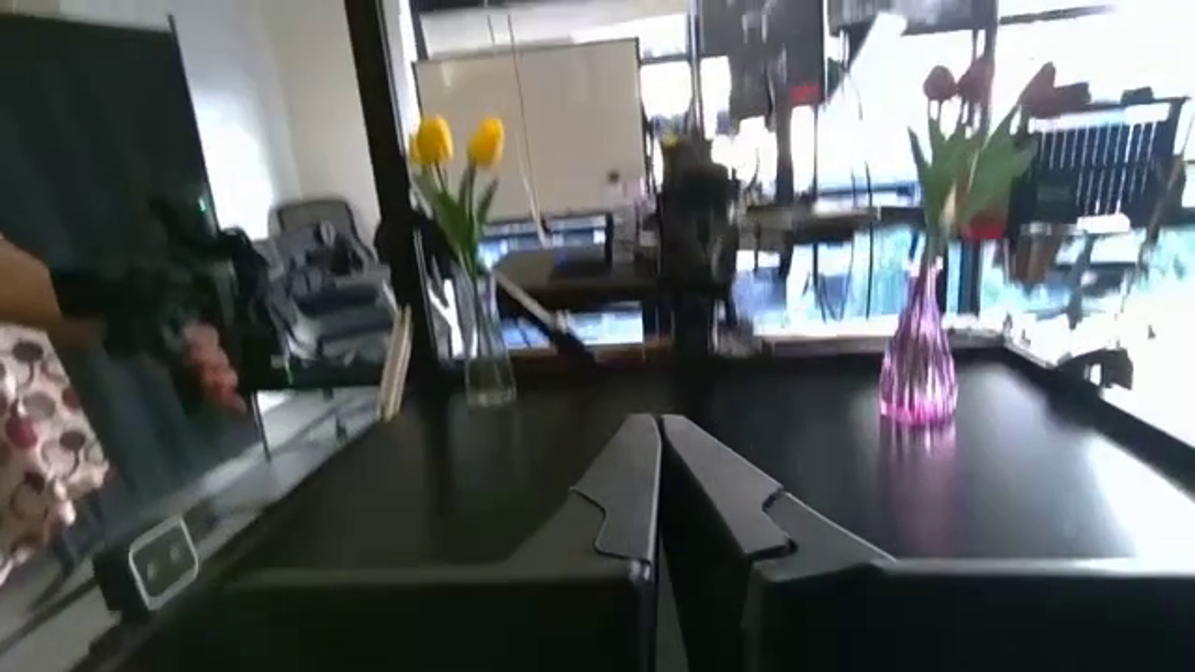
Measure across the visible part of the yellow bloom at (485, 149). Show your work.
True span ≈ 4.4 cm
Opposite edges: (485, 120), (485, 167)
Span in pixels = 167 − 120 = 47 px
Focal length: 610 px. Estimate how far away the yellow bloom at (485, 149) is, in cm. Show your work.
Distance from the camera = focal length × true span ÷ span in pixels = 610 × 4.4 ÷ 47 = 57.1 cm
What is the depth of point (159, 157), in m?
2.313
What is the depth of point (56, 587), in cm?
187.5
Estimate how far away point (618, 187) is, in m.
3.343
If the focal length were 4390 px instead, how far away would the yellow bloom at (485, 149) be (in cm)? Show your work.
Distance from the camera = focal length × true span ÷ span in pixels = 4390 × 4.4 ÷ 47 = 411.0 cm
